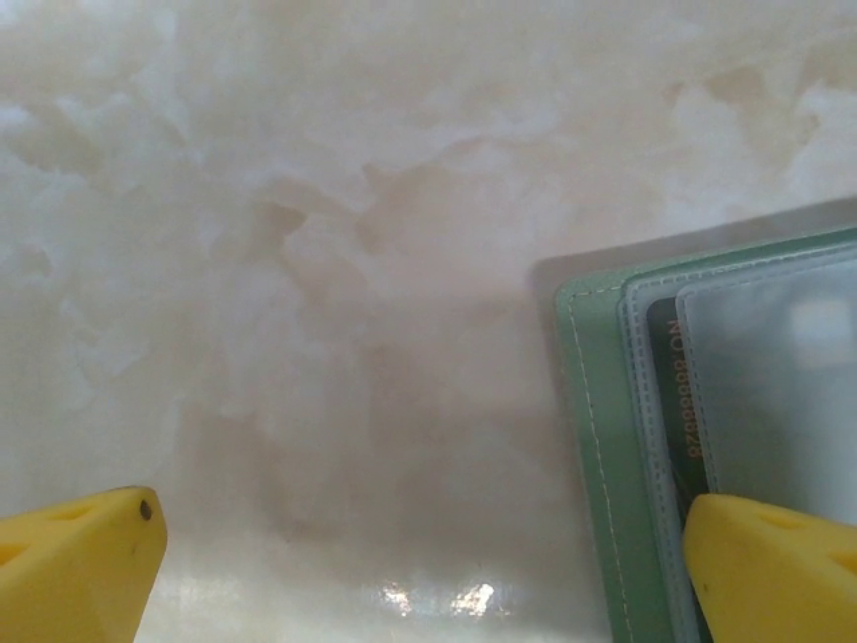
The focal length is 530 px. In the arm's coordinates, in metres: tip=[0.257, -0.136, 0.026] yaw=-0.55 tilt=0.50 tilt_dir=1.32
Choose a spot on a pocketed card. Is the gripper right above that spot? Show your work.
Pocketed card: pixel (670, 403)
Spot straight below the gripper: (437, 489)
Offset right in the image ≈ 0.044 m
Offset up in the image ≈ 0.020 m
Image right, in the arm's axes = (cos(yaw), sin(yaw)) = (cos(-0.55), sin(-0.55)) = (0.853, -0.523)
Image up, in the arm's axes = (-sin(yaw), cos(yaw)) = (0.523, 0.853)
Move = offset right × image right + offset up × image up = 0.044 × (0.853, -0.523) + 0.020 × (0.523, 0.853) = (0.048, -0.006) m
New position = tip + move = (0.257, -0.136) + (0.048, -0.006) = (0.305, -0.142) m
Distance to move = √(0.048² + (-0.006)²) = 0.048 m
Lined up (within 0.02 m)? 0.048 ≥ 0.02, so no
